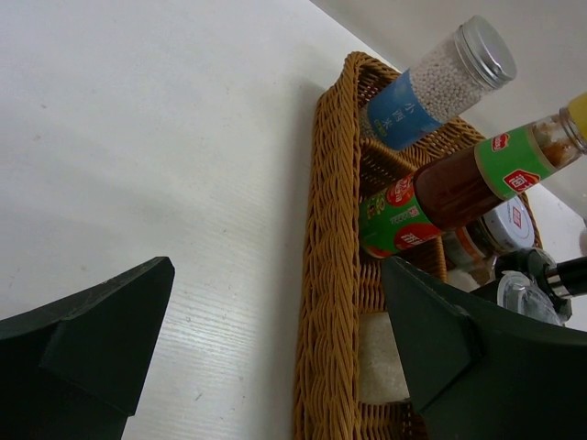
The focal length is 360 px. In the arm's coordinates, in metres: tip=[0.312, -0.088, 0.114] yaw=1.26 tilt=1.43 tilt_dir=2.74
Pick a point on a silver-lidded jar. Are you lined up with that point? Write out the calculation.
Silver-lidded jar: at (471, 64)
Where the gripper would land if lowered straight down: (188, 319)
Error right in the image: about 0.137 m
Error up in the image: about 0.176 m
Image right, in the arm's axes = (cos(yaw), sin(yaw)) = (cos(1.26), sin(1.26)) = (0.306, 0.952)
Image up, in the arm's axes = (-sin(yaw), cos(yaw)) = (-0.952, 0.306)
Move = error right * image right + error up * image up = 0.137 * (0.306, 0.952) + 0.176 * (-0.952, 0.306) = (-0.126, 0.184) m
Goal = tip + move = (0.312, -0.088) + (-0.126, 0.184) = (0.186, 0.096) m
Length of the move = sqrt((-0.126)^2 + 0.184^2) = 0.223 m
Lined up (within 0.02 m)? 0.223 >= 0.02, so no
